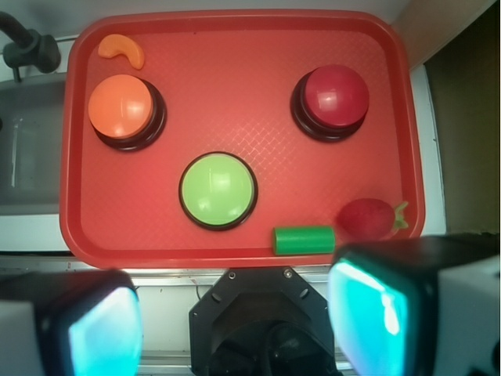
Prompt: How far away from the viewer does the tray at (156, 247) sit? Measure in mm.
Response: Roughly 290 millimeters from the viewpoint.

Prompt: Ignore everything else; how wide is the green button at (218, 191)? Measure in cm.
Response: Around 7.8 centimeters, I'd say.

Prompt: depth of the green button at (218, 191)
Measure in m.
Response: 0.260 meters or so.

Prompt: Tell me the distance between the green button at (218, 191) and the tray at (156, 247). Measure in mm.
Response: roughly 100 millimeters

